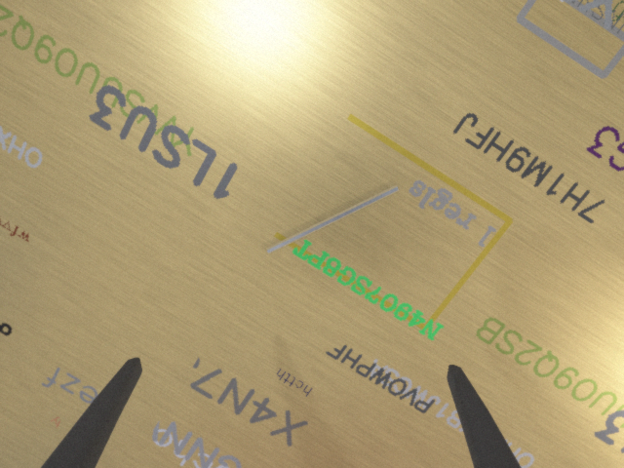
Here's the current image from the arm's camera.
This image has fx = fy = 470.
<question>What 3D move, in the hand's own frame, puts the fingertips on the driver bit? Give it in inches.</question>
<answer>0.5 in to the right, 0.0 in up, 4.3 in forward</answer>
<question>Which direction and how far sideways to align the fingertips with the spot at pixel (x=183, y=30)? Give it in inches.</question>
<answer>2.4 in to the left</answer>
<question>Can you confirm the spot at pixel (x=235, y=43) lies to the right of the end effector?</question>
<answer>nope</answer>
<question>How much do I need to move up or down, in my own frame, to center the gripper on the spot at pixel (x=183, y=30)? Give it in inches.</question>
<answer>3.5 in up</answer>
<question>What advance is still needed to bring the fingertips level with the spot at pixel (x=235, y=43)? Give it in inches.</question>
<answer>about 5.3 in</answer>
